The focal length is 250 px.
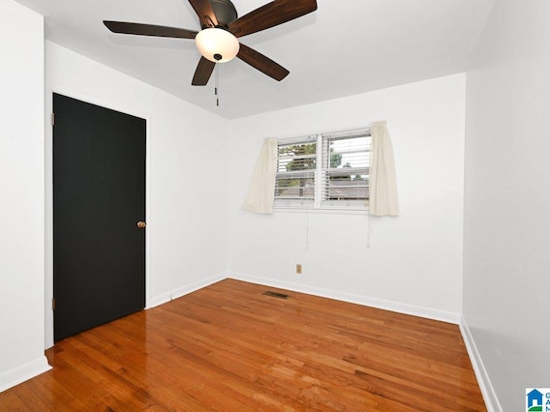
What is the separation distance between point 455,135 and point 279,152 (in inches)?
86.3

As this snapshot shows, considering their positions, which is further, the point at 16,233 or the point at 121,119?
the point at 121,119

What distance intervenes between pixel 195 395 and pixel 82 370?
3.04 feet

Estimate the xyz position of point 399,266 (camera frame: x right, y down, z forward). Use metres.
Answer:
(1.45, 0.70, 2.85)

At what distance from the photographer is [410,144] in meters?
2.80

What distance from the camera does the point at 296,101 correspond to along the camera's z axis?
3312 mm

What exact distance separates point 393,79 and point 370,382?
2.89 metres

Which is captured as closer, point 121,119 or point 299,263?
point 121,119

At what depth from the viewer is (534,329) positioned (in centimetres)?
103

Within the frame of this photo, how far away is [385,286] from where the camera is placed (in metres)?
2.92

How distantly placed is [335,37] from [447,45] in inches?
39.1

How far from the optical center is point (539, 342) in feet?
3.24

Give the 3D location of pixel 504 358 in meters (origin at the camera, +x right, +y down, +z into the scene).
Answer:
(1.26, 0.83, 1.33)

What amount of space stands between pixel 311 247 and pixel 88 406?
8.52ft

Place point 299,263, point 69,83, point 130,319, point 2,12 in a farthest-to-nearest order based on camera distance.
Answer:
point 299,263
point 130,319
point 69,83
point 2,12

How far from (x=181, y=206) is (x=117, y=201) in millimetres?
818

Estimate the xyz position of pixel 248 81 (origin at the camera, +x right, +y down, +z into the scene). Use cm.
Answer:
(-30, -139, 276)

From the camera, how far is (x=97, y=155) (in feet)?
8.02

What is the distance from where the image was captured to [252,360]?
198cm

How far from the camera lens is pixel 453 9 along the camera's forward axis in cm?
170

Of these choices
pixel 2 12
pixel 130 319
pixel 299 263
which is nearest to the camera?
pixel 2 12

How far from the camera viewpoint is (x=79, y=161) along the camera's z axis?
231cm

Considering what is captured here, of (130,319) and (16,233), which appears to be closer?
(16,233)
